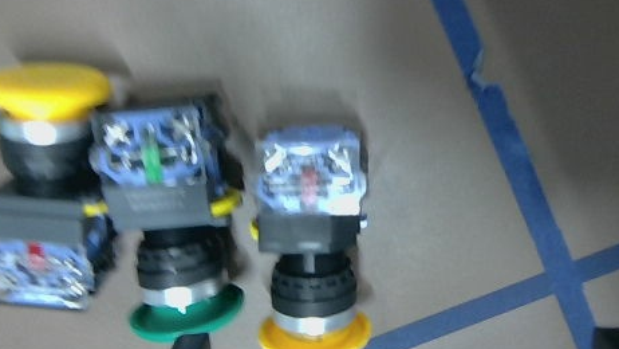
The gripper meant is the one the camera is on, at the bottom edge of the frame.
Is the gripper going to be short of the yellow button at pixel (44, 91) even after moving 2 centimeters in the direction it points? yes
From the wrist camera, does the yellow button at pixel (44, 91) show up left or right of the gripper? left
